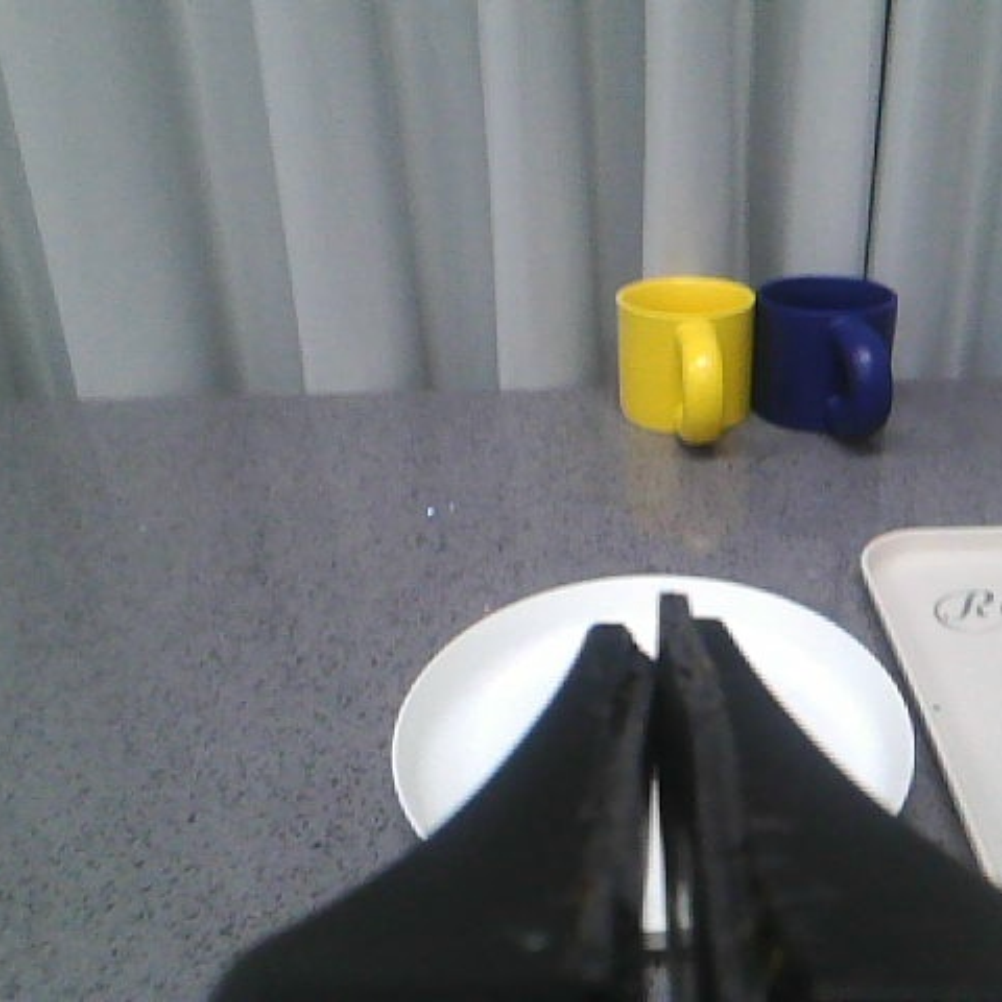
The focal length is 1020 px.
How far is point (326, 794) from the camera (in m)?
0.371
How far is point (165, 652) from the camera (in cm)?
45.0
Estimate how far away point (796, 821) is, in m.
0.075
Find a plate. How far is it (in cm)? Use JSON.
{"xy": [474, 700], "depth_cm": 40.6}
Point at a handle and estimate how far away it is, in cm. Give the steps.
Location: (702, 366)
Edges: (700, 320), (700, 443)
Apparent size = 443 - 320 = 123 px
Real size: about 7.3 cm
Distance = focal length * real size / apparent size = 1020 * 7.3 / 123 = 60.5 cm
